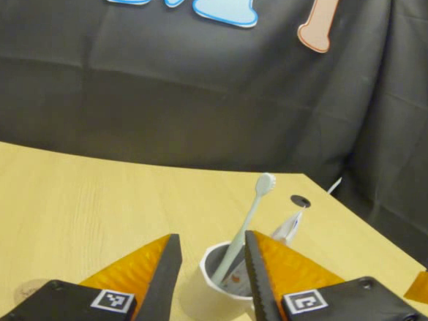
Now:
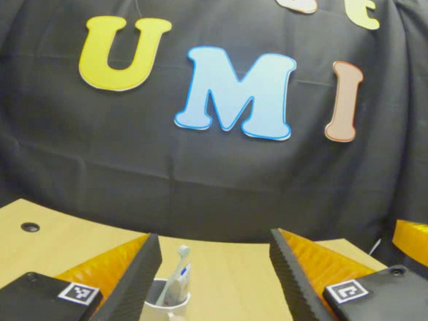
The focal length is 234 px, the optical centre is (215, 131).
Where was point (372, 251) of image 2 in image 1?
[331, 189]
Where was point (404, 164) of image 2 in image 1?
[377, 98]
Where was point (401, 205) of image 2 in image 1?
[368, 144]
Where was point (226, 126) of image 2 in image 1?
[172, 2]
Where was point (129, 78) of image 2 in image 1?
out of view
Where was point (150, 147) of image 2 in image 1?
[65, 30]
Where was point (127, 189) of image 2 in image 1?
[30, 91]
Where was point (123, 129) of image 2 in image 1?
[36, 9]
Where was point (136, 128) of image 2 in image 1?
[52, 7]
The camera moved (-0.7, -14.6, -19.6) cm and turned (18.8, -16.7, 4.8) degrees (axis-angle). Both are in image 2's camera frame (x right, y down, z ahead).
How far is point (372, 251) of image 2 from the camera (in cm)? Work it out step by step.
Same point in image 1: (331, 189)
Lens distortion: too large to triangulate
Estimated depth ≈ 78.0 cm
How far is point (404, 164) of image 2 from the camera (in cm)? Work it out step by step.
Same point in image 1: (377, 98)
Lens distortion: too large to triangulate
Estimated depth ≈ 71.9 cm
